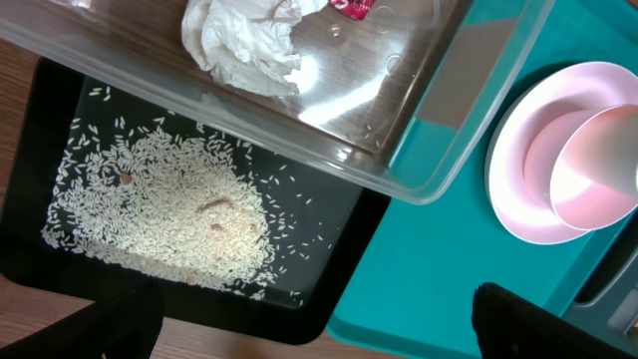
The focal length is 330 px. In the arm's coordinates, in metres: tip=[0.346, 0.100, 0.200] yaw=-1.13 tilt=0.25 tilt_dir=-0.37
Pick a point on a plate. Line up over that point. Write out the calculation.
Plate: pixel (590, 86)
Going straight down, the gripper lands at: (277, 154)
Offset right in the image ≈ 0.298 m
Offset up in the image ≈ 0.062 m
Image right, in the arm's axes = (cos(yaw), sin(yaw)) = (cos(-1.13), sin(-1.13)) = (0.427, -0.904)
Image up, in the arm's axes = (-sin(yaw), cos(yaw)) = (0.904, 0.427)
Move = offset right · image right + offset up · image up = 0.298 · (0.427, -0.904) + 0.062 · (0.904, 0.427) = (0.183, -0.243) m
New position = tip + move = (0.346, 0.100) + (0.183, -0.243) = (0.529, -0.143) m
Distance to move = √(0.183² + (-0.243)²) = 0.304 m
Lined up already (within 0.02 m)? 0.304 ≥ 0.02, so no
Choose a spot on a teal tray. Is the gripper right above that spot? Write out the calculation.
Teal tray: pixel (444, 249)
Going straight down, the gripper lands at: (277, 154)
Offset right in the image ≈ 0.176 m
Offset up in the image ≈ -0.111 m
Image right, in the arm's axes = (cos(yaw), sin(yaw)) = (cos(-1.13), sin(-1.13)) = (0.427, -0.904)
Image up, in the arm's axes = (-sin(yaw), cos(yaw)) = (0.904, 0.427)
Move = offset right · image right + offset up · image up = 0.176 · (0.427, -0.904) + (-0.111) · (0.904, 0.427) = (-0.025, -0.207) m
New position = tip + move = (0.346, 0.100) + (-0.025, -0.207) = (0.321, -0.107) m
Distance to move = √((-0.025)² + (-0.207)²) = 0.209 m
Lined up (within 0.02 m)? 0.209 ≥ 0.02, so no
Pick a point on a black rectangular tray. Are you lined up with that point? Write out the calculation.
Black rectangular tray: pixel (45, 268)
Going straight down, the gripper lands at: (277, 154)
Offset right in the image ≈ -0.202 m
Offset up in the image ≈ -0.093 m
Image right, in the arm's axes = (cos(yaw), sin(yaw)) = (cos(-1.13), sin(-1.13)) = (0.427, -0.904)
Image up, in the arm's axes = (-sin(yaw), cos(yaw)) = (0.904, 0.427)
Move = offset right · image right + offset up · image up = -0.202 · (0.427, -0.904) + (-0.093) · (0.904, 0.427) = (-0.170, 0.143) m
New position = tip + move = (0.346, 0.100) + (-0.170, 0.143) = (0.176, 0.243) m
Distance to move = √((-0.170)² + 0.143²) = 0.222 m
Lined up (within 0.02 m)? 0.222 ≥ 0.02, so no
